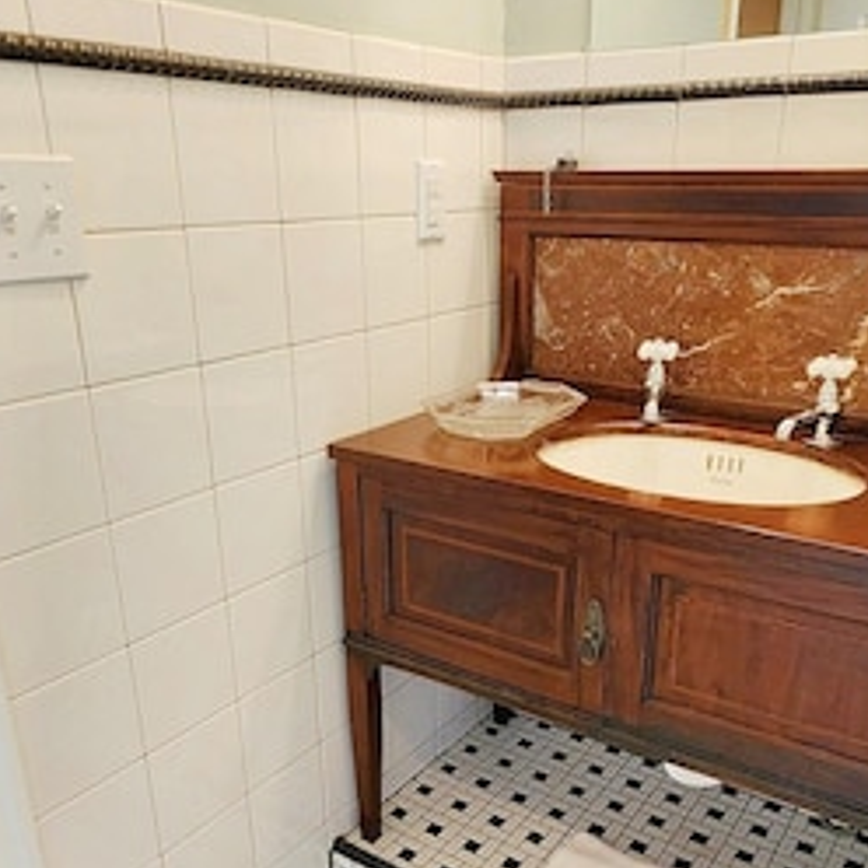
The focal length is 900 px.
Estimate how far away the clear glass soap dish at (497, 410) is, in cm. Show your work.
Edge pixels: (427, 411), (580, 407)
True size ≈ 24.1 cm
Apparent size = √((580 - 427)² + (411 - 407)²) = 153 px
Depth = focal length · true size / apparent size = 900 · 24.1 / 153 = 141.8 cm
